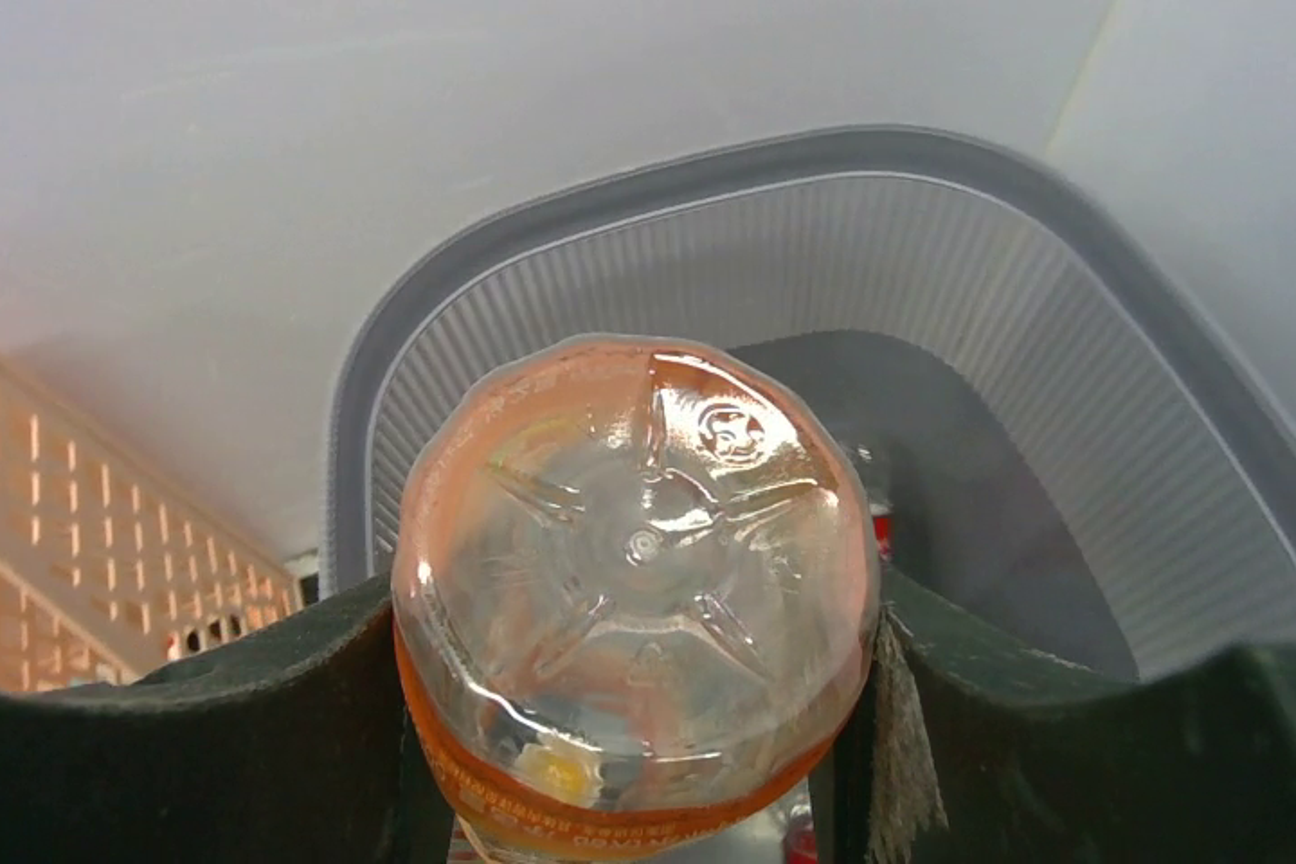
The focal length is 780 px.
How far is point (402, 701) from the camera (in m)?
0.092
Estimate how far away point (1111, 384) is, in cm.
24.1
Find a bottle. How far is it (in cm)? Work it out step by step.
Position in the image: (636, 557)
Edge pixels: (395, 607), (877, 587)
Span in pixels = √((877 − 395)² + (607 − 587)²) = 482 px
True span ≈ 5.6 cm
Distance = focal length × true span ÷ span in pixels = 780 × 5.6 ÷ 482 = 9.1 cm
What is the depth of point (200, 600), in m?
0.377
